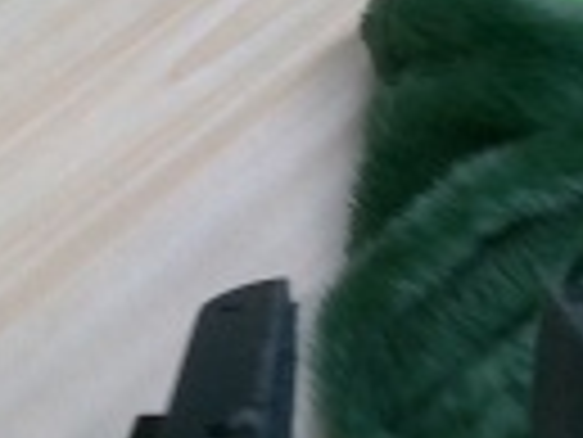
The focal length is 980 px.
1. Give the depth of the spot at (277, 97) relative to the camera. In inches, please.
about 8.0 in
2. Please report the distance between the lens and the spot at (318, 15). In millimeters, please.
about 218 mm
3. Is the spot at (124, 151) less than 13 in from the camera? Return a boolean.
true
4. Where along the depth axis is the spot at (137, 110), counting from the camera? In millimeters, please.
about 202 mm
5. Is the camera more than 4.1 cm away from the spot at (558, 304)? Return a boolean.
true
